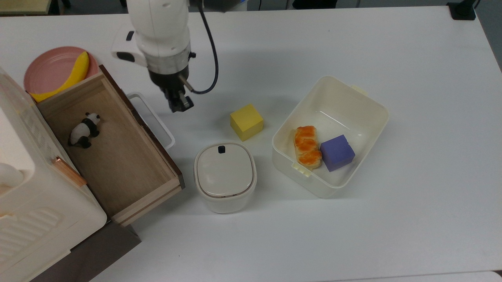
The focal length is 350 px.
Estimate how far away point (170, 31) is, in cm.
51.0
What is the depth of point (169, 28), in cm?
50.4
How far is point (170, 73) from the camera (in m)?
0.61
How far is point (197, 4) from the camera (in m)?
0.57
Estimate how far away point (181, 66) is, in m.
0.60
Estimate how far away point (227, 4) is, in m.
0.56
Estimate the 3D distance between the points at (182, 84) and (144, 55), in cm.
10.5
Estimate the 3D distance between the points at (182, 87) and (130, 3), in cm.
21.0
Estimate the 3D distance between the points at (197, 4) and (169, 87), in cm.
16.0
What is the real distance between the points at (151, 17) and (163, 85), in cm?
17.5
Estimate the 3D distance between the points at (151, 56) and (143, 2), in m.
0.11
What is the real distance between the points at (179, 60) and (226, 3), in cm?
11.8
